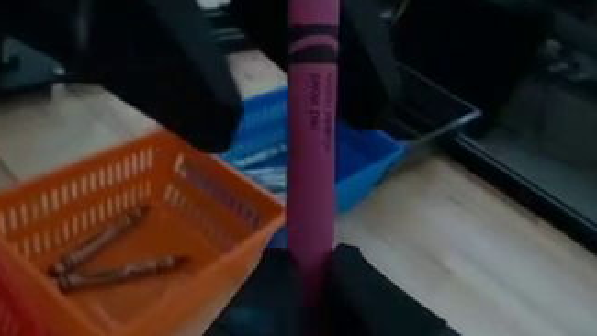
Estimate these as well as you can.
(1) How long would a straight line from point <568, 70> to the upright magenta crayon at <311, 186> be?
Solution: 326.0 centimeters.
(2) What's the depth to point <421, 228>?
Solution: 50.7 centimeters.
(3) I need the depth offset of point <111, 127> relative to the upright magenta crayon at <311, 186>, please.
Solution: 38.2 centimeters.
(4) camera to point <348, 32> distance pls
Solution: 10.8 centimeters.
